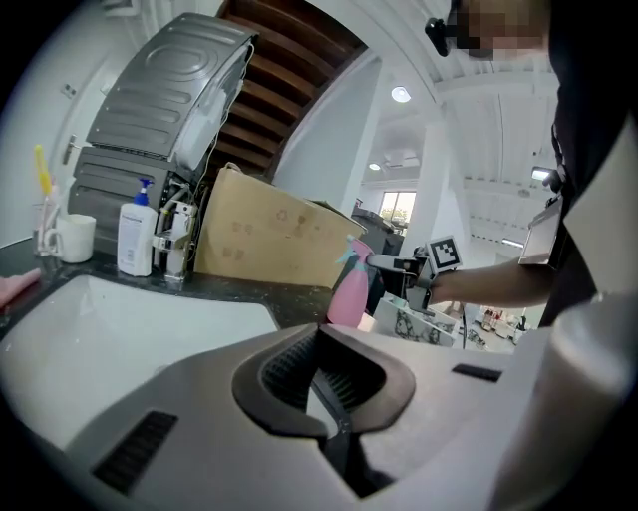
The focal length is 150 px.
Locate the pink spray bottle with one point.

(348, 289)

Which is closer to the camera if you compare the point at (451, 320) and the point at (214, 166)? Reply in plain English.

Weighing the point at (451, 320) against the point at (214, 166) for camera distance, the nearer is the point at (451, 320).

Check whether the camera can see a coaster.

No

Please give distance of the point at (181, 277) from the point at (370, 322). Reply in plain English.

The real-world distance between the point at (181, 277) and the point at (370, 322) is approximately 19.4 inches.

